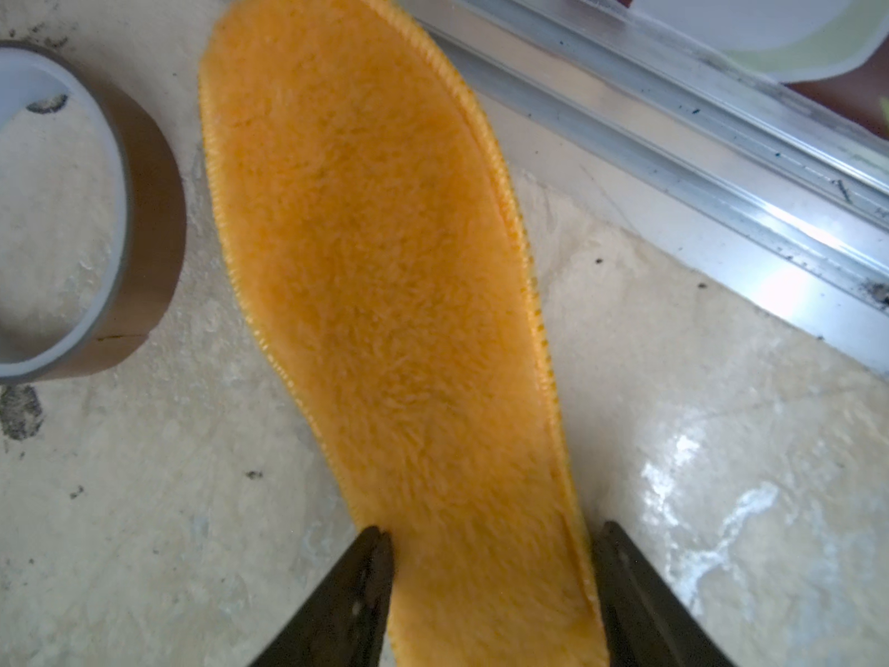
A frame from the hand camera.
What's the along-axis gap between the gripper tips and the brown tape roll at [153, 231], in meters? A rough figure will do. 0.04 meters
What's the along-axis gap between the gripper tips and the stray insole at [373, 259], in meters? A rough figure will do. 0.03 meters
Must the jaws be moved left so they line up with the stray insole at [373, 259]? yep
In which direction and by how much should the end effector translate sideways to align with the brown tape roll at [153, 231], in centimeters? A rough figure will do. 9 centimeters left
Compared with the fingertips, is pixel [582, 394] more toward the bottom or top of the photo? top
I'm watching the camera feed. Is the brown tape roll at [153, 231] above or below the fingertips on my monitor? above
